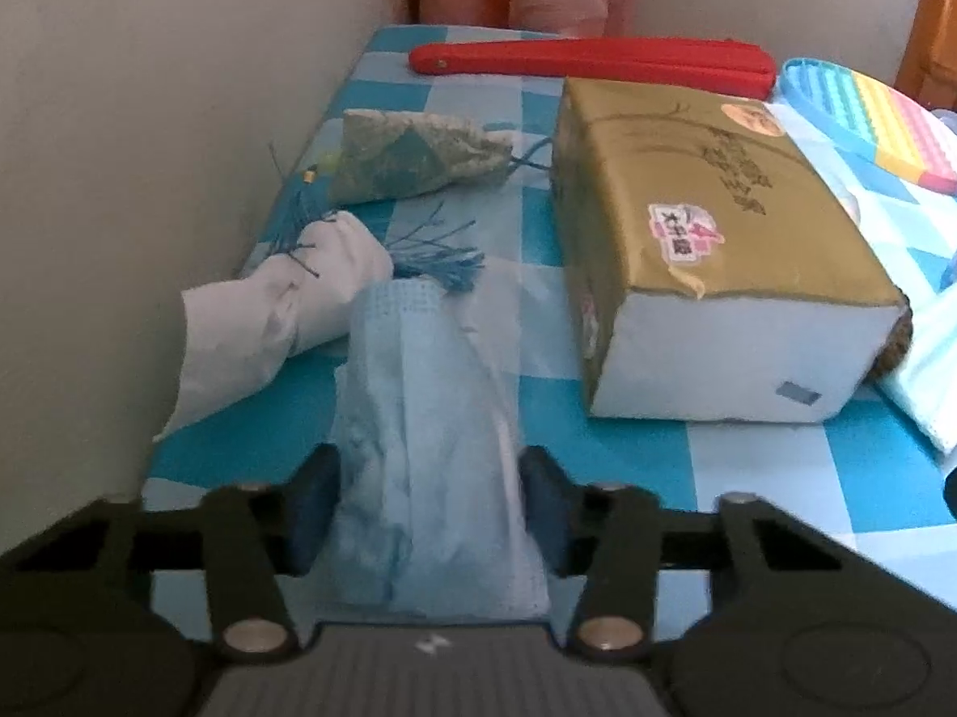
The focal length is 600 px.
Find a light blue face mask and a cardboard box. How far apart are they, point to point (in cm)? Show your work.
Light blue face mask: at (428, 529), depth ≈ 11.9 cm
Cardboard box: at (724, 285), depth ≈ 14.2 cm
Difference across the image ≈ 9.2 cm
Depth difference = 14.2 − 11.9 = 2.3 cm
Straight-line distance = √(difference across the image² + depth difference²) = √(9.2² + 2.3²) = 9.5 cm
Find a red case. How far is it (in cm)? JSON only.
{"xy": [724, 66], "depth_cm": 38.1}
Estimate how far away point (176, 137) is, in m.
0.170
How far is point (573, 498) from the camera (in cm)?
10.2
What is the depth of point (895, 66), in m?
0.941
